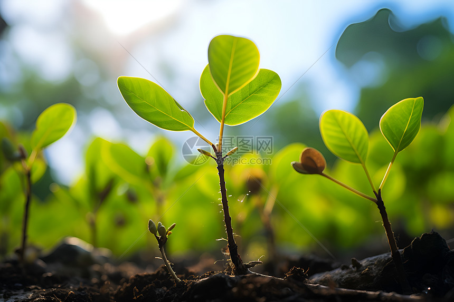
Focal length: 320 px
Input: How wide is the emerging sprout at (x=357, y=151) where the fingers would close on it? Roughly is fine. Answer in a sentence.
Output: I'd estimate 7 cm.
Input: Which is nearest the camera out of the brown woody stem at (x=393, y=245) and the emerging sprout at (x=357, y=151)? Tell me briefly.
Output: the brown woody stem
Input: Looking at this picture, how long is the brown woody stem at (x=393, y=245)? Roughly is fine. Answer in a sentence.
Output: It's 6 cm long.
